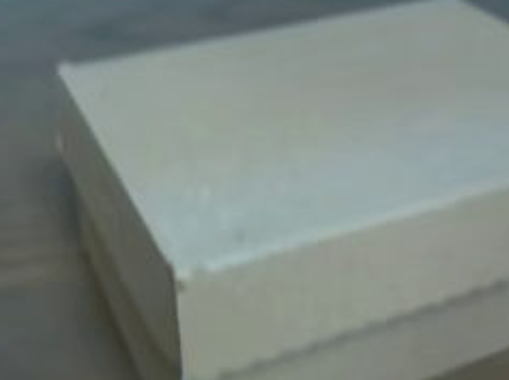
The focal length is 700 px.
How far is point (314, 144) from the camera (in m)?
0.239
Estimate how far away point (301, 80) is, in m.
0.274
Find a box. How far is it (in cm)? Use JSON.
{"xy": [368, 179], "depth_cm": 22.3}
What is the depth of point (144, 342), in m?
0.271
